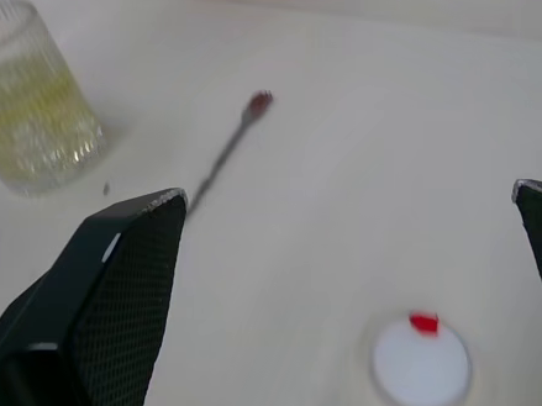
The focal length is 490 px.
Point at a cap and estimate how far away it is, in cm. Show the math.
Position in the image: (421, 365)
Endpoints: (385, 328), (458, 402)
Span in pixels = sqrt((458 - 385)^2 + (402 - 328)^2) = 104 px
Actual span: about 3.8 cm
Depth = focal length * actual span / span in pixels = 490 * 3.8 / 104 = 17.9 cm
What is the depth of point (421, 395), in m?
0.17
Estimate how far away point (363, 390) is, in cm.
18.6
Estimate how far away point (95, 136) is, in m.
0.30
